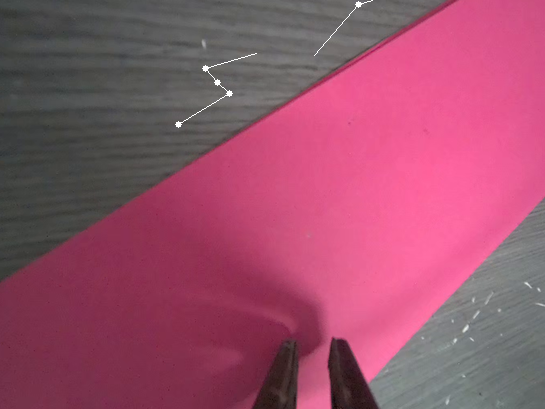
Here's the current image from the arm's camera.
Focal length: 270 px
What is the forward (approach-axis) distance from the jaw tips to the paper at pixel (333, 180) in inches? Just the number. 0.8
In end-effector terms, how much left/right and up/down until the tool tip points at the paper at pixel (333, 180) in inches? right by 0.3, up by 2.1
